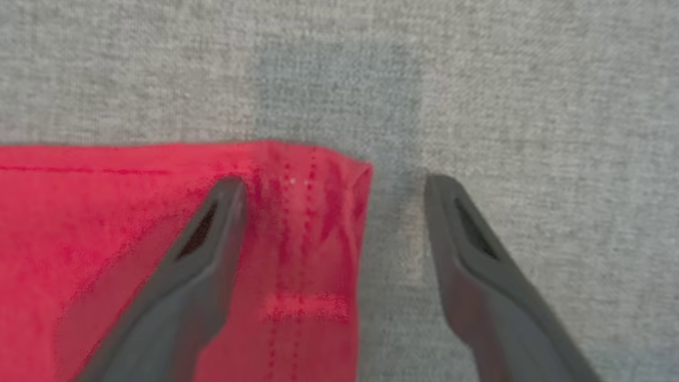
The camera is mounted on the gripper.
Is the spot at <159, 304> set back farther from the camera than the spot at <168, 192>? No
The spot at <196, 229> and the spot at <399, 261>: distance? 4.3 centimetres
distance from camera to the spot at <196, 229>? I'd estimate 8.8 centimetres.
